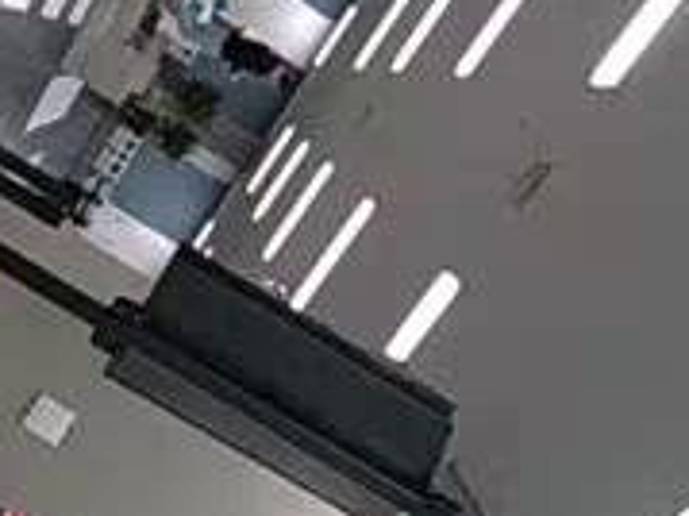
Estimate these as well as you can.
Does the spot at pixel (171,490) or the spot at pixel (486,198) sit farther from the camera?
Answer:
spot at pixel (486,198)
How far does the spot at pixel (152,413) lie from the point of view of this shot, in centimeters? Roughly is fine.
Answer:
232
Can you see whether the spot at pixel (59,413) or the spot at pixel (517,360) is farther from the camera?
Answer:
spot at pixel (517,360)
